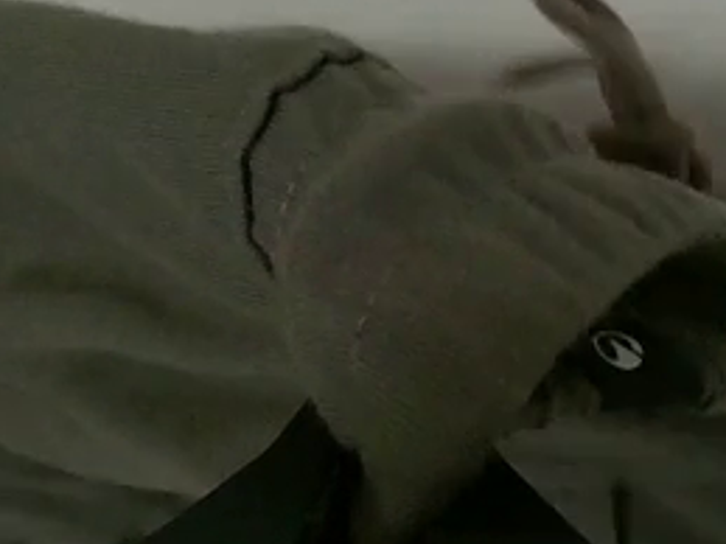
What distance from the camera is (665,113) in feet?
1.011

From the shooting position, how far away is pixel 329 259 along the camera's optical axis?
12.3 centimetres

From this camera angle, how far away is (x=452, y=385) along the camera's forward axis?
0.366 ft

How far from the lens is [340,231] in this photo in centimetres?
12.5

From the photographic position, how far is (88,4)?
39.8cm

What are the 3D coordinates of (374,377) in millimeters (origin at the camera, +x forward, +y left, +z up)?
(111, -1, -11)

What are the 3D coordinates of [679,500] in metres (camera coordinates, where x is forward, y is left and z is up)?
(0.268, -0.079, -0.057)

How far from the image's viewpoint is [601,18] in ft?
1.024

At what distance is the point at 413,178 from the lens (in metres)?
0.128

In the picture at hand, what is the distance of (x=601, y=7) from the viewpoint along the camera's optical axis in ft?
1.022

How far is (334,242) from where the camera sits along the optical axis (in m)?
0.124
